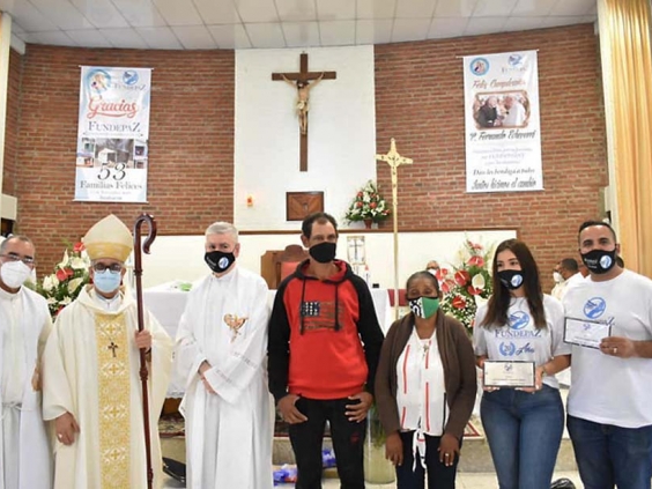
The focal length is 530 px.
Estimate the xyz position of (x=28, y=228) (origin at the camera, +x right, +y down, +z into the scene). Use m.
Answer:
(-4.67, -0.25, 8.19)

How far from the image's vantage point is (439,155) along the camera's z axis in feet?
26.8

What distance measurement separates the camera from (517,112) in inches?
313

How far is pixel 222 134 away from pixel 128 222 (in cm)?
205

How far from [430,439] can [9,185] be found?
26.6ft

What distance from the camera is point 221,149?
8.46m

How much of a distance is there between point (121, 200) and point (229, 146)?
1.90 m

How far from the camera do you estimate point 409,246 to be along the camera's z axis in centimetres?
709

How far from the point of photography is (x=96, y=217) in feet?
27.1

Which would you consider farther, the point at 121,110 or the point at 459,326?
the point at 121,110

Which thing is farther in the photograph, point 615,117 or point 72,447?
point 615,117

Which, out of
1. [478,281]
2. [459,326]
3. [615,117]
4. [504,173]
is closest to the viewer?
[459,326]

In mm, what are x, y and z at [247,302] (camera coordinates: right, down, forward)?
(-401, 297, 2700)

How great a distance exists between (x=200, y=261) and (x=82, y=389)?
179 inches

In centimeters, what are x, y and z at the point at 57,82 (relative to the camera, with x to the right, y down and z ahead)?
(-428, -258, 833)

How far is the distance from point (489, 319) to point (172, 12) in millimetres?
6767

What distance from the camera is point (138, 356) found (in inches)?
107

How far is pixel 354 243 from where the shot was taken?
4367mm

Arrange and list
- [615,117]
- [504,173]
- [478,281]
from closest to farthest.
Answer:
1. [478,281]
2. [615,117]
3. [504,173]

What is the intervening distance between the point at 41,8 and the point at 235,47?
9.10ft

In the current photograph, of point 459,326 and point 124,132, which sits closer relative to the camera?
point 459,326

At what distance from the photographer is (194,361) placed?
2.64m

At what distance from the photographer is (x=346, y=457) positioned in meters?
2.41
